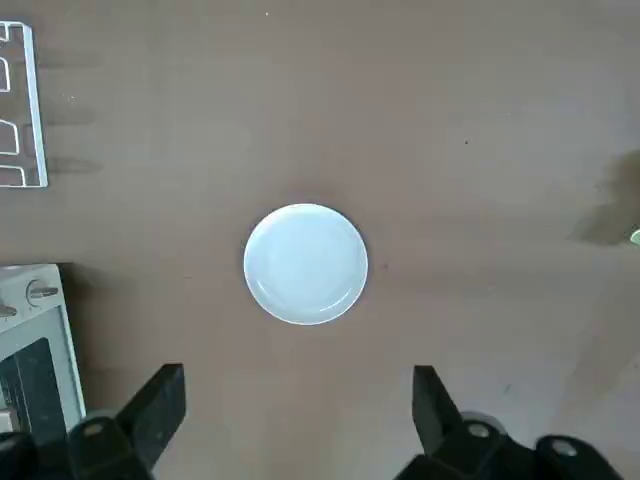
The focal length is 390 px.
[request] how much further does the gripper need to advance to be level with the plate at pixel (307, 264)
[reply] 43.1 cm
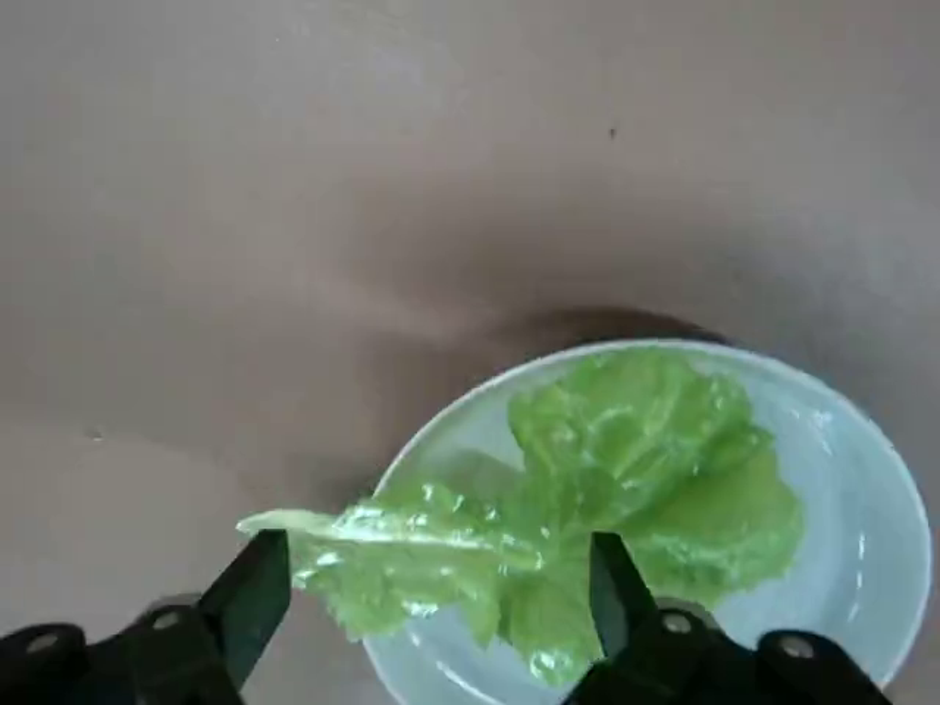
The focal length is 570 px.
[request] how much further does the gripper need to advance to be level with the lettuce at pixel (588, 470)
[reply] 1.5 cm
